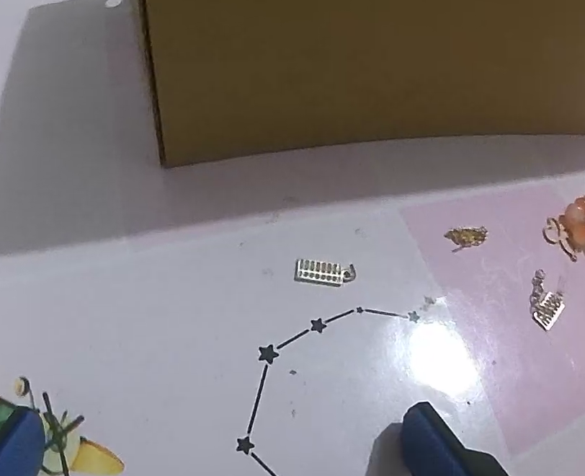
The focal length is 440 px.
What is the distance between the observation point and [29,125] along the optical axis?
0.557 ft

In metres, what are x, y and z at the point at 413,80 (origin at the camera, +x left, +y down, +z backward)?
(-0.048, -0.061, -0.161)

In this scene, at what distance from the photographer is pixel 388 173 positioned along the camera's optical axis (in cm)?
17.6

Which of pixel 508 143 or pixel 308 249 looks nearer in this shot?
pixel 308 249

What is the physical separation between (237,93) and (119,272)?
2.79 inches

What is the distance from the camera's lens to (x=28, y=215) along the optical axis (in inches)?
5.51

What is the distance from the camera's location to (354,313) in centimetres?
13.5

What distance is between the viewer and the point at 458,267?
0.152 m

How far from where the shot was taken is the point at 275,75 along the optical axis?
14.2 centimetres

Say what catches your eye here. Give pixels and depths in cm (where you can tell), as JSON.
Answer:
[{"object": "cardboard box", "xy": [377, 32], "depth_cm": 13.8}, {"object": "small silver bar charm", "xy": [323, 272], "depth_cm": 14.3}, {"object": "pale pink table", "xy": [104, 291], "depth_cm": 12.7}, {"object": "short chain", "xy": [547, 307]}]

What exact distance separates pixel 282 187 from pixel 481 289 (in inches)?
3.20

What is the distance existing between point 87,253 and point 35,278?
1.9cm

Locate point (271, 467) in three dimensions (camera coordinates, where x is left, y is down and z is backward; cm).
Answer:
(0.4, 5.9, -10.4)

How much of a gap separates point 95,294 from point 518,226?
6.49 inches

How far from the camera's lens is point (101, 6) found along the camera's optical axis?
9.87 inches

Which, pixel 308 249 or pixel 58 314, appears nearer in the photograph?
pixel 58 314

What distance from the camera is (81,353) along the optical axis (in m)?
0.113

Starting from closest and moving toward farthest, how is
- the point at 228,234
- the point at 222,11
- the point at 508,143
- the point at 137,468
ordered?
the point at 137,468 < the point at 222,11 < the point at 228,234 < the point at 508,143
